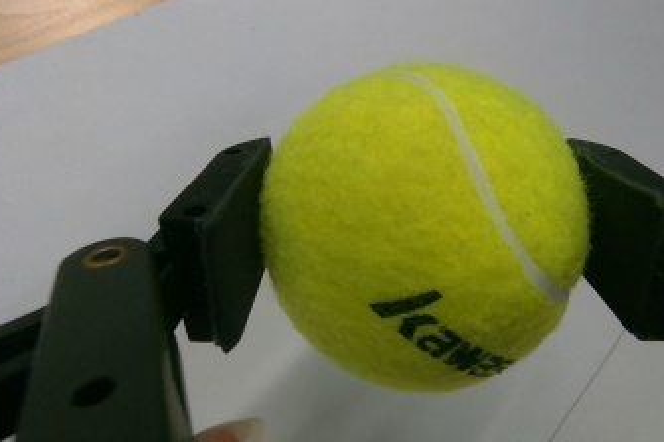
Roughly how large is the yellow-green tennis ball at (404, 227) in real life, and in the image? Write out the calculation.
Actual size ≈ 6.7 cm
Edges: (261, 227), (585, 227)
Size in the image = 585 − 261 = 324 px
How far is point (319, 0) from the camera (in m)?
0.27
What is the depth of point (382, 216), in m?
0.07
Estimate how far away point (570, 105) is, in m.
0.25
